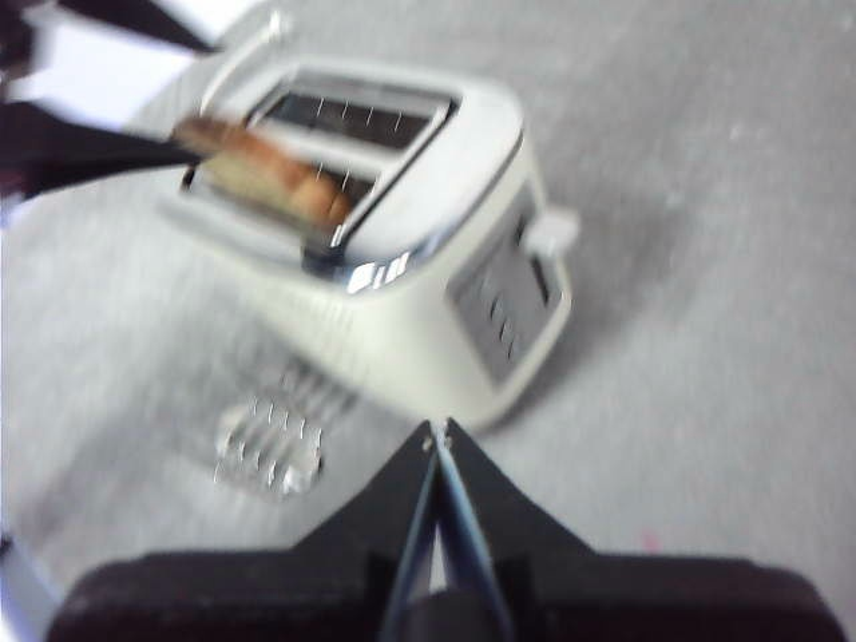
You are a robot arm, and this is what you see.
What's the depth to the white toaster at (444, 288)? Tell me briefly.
30.7 cm, roughly.
